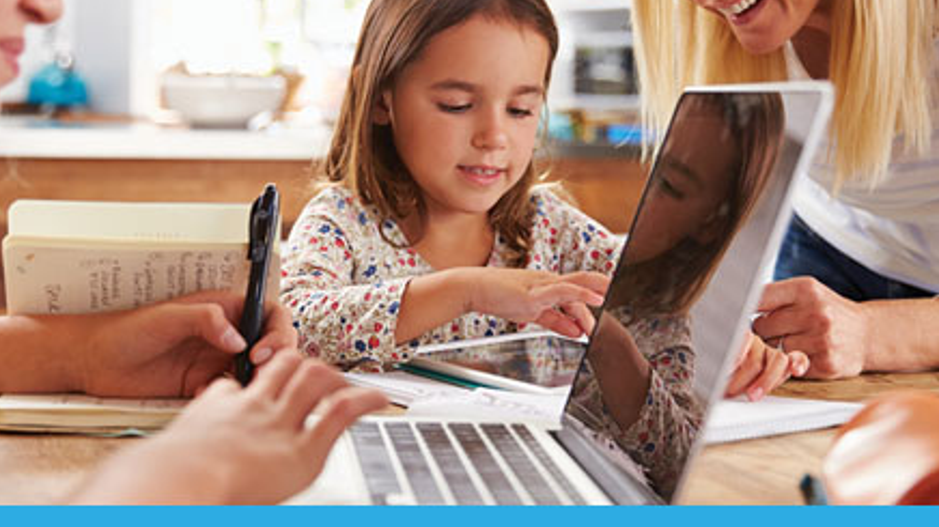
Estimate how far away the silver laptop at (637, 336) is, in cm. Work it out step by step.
Edges: (828, 84), (412, 503)
Real span: about 37.7 cm
Span in pixels = sqrt((828 - 412)^2 + (503 - 84)^2) = 590 px
Focal length: about 1260 px
Depth = focal length * real span / span in pixels = 1260 * 37.7 / 590 = 80.5 cm
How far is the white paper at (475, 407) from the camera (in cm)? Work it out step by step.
Edges: (413, 401), (563, 410)
Real span: about 11.9 cm
Span in pixels = sqrt((563 - 413)^2 + (410 - 401)^2) = 150 px
Depth = focal length * real span / span in pixels = 1260 * 11.9 / 150 = 100.0 cm
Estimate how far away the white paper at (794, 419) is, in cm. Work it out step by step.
Edges: (707, 424), (863, 404)
Real span: about 12.2 cm
Span in pixels = sqrt((863 - 707)^2 + (424 - 404)^2) = 157 px
Depth = focal length * real span / span in pixels = 1260 * 12.2 / 157 = 97.9 cm
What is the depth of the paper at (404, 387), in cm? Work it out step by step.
Edges: (345, 373), (448, 396)
Real span: about 9.2 cm
Span in pixels = sqrt((448 - 345)^2 + (396 - 373)^2) = 106 px
Depth = focal length * real span / span in pixels = 1260 * 9.2 / 106 = 109.4 cm
